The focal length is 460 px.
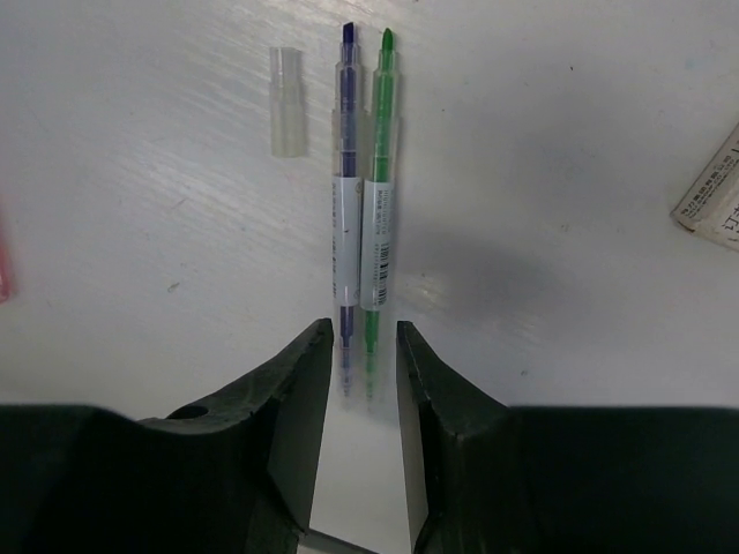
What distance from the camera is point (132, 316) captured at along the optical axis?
189 mm

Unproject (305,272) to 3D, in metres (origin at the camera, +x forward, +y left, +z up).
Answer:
(0.174, 0.028, 0.000)

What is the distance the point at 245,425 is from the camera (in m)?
0.065

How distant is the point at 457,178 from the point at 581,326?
0.076m

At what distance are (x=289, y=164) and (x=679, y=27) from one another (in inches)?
4.95

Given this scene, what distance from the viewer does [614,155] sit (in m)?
0.146

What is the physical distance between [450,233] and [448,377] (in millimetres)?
77

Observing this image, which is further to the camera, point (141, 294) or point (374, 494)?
point (374, 494)

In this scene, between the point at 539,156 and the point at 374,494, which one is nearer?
the point at 539,156

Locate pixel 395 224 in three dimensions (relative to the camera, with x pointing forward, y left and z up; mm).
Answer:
(163, -6, 18)

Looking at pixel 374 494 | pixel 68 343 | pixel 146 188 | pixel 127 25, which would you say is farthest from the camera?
pixel 374 494

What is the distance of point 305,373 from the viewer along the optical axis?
101 millimetres

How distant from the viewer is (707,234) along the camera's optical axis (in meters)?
0.140

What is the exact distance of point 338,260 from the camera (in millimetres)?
165

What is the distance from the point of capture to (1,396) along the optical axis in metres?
0.215

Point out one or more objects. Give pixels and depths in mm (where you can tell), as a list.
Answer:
- labelled white eraser (715, 196): 138 mm
- loose clear cap (285, 103)

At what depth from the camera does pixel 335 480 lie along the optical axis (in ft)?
0.721

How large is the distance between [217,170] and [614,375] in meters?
0.172
